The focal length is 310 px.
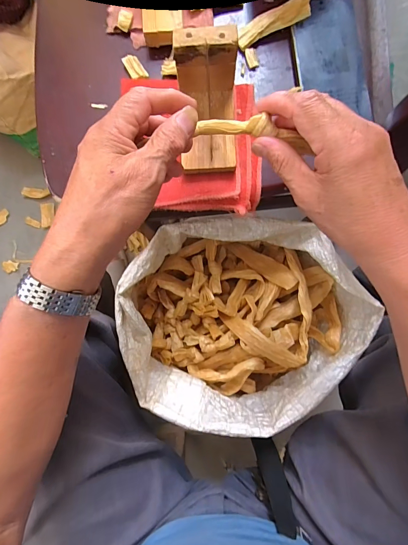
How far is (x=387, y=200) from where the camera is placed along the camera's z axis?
204mm

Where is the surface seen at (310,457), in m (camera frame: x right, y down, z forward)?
(0.133, 0.230, 0.387)

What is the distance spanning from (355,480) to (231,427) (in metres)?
0.14

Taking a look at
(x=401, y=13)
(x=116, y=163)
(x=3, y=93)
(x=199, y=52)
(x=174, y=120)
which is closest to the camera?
(x=116, y=163)

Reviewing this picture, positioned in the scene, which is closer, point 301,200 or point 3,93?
point 301,200

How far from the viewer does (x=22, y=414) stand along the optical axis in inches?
8.41

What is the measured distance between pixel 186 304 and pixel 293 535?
0.982 ft

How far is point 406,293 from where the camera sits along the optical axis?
210 millimetres

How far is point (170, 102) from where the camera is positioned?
9.21 inches

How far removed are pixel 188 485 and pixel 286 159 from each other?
1.370 feet

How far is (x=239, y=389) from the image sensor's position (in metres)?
0.48

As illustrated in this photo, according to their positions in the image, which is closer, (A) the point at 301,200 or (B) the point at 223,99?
(A) the point at 301,200

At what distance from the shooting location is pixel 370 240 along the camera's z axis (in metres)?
0.21

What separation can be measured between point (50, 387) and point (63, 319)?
2.12 inches

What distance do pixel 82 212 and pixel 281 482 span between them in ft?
1.26

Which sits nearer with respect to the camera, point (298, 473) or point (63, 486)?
point (63, 486)

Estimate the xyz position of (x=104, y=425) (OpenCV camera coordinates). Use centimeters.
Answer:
(-11.5, 17.8, 36.1)

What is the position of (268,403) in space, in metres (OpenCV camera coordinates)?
(0.096, 0.195, 0.463)

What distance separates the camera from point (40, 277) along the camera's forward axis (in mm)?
202

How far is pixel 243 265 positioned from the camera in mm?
513

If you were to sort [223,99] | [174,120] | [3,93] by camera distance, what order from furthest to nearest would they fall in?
[3,93] > [223,99] > [174,120]

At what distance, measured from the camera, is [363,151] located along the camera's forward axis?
196mm

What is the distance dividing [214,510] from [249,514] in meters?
0.04
